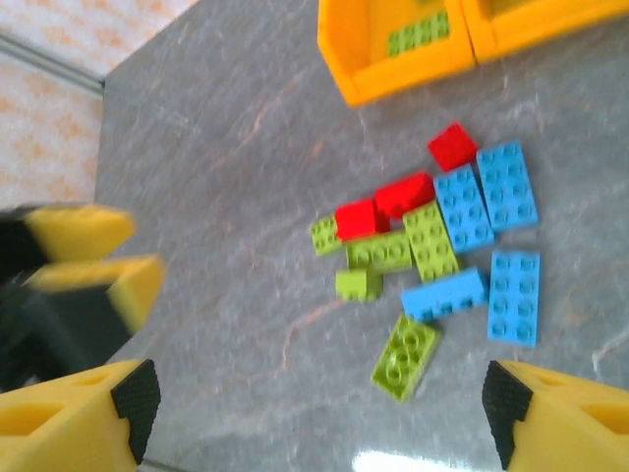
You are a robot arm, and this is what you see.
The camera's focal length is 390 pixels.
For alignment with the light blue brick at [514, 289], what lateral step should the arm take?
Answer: Roughly 5.5 inches to the right.
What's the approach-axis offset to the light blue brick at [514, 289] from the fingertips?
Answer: It's 6.3 inches.
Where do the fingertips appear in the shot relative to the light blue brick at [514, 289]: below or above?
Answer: In the shot, the fingertips are below the light blue brick at [514, 289].
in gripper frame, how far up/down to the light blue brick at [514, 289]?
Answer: You'd move 3.3 inches down.
